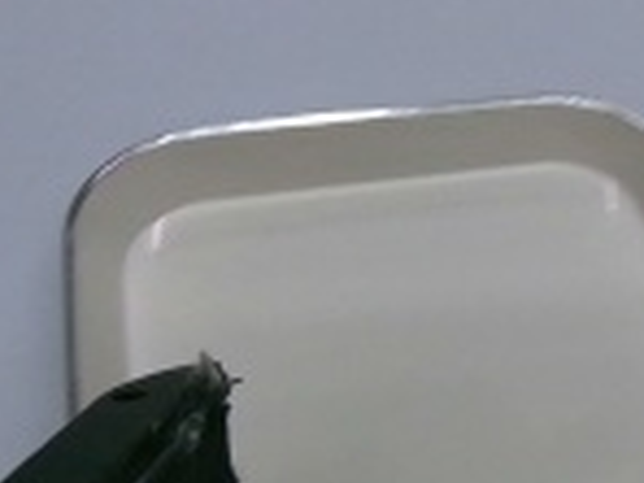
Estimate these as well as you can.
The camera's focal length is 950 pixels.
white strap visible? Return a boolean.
false
